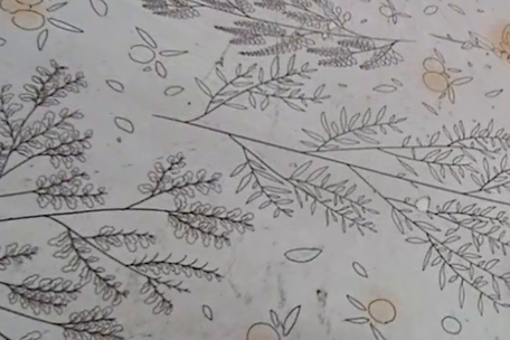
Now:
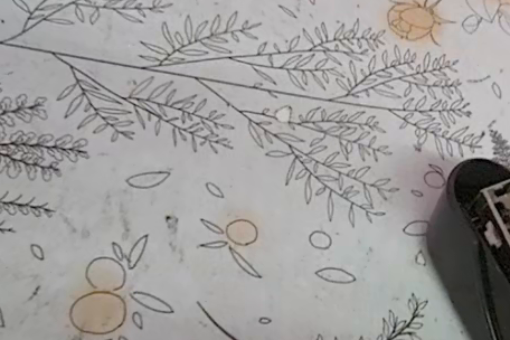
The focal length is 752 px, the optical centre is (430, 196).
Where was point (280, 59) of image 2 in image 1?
[421, 152]
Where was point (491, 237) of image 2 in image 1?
out of view
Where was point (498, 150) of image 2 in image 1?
out of view
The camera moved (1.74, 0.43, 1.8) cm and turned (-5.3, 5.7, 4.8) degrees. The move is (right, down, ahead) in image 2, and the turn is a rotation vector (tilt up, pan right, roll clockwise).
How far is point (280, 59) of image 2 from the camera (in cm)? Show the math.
In image 1: (421, 152)
Lens distortion: small, but non-square pixels can throw off triangulation
Depth ≈ 24.9 cm
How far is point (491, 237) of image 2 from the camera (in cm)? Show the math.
In image 1: out of view, so can't triangulate
Depth ≈ 20.8 cm
